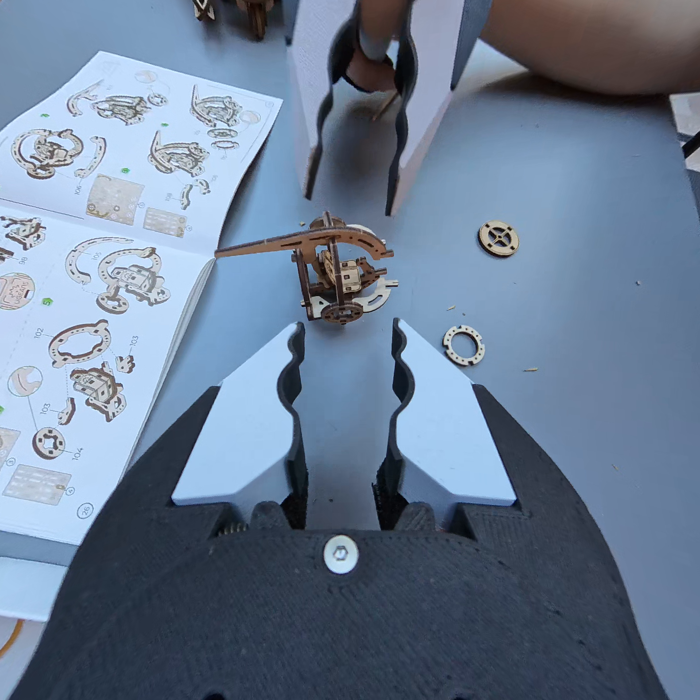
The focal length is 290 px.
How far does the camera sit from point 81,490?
5.26 inches

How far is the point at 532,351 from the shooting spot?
185mm

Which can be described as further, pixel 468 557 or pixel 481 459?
pixel 481 459

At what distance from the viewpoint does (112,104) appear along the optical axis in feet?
0.67

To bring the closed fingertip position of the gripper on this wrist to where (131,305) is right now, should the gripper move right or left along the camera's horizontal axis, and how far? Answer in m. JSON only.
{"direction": "left", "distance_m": 0.115}

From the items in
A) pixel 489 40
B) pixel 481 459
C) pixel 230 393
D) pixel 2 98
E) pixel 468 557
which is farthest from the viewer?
pixel 489 40

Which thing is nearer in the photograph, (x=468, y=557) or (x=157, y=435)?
(x=468, y=557)

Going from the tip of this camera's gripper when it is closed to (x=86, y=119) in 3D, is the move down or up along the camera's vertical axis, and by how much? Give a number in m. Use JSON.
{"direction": "up", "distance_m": 0.137}

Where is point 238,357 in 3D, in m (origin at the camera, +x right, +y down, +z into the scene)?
(-0.062, 0.004, 0.163)

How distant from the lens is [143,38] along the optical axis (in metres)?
0.23

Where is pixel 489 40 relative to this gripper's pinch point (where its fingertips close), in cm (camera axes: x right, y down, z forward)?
(11.6, -24.2, 9.1)

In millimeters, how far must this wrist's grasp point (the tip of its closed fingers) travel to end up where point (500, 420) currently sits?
90

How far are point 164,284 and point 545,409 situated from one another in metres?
0.23

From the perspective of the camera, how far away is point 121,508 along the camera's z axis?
0.06 metres

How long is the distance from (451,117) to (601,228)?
14.9 cm

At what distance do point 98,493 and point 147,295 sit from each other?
0.321 feet

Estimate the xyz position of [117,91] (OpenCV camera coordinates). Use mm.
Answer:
(-166, -185, 210)

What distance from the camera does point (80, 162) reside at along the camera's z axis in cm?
17.7

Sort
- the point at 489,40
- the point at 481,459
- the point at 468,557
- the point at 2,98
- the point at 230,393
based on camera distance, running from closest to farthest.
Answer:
the point at 468,557 → the point at 481,459 → the point at 230,393 → the point at 2,98 → the point at 489,40

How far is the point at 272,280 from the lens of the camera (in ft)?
0.59

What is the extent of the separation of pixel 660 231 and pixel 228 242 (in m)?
0.33

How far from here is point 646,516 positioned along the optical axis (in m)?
0.16

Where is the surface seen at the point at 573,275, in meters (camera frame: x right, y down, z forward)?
(0.158, -0.053, 0.208)

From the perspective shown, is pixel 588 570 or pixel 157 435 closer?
pixel 588 570

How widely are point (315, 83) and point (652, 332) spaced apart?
26.0 cm

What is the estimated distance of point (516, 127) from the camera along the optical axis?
0.826ft

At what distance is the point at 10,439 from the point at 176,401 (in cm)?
7.1
